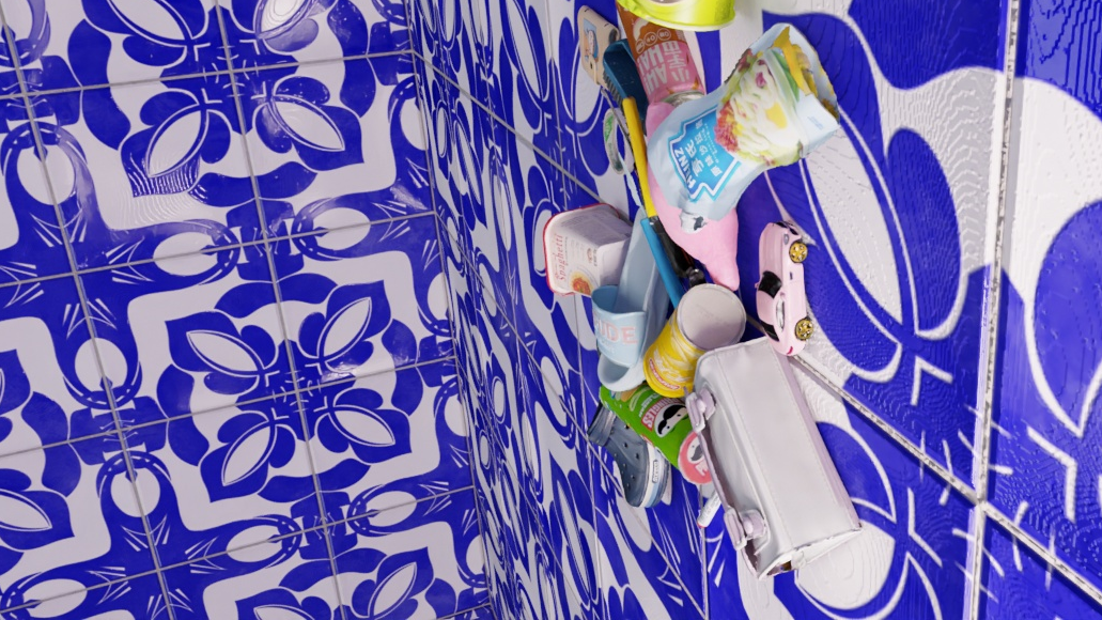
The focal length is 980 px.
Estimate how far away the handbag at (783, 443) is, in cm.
92.9
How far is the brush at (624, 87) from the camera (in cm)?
108.8
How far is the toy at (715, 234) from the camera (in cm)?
96.4
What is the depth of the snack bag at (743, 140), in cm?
82.1
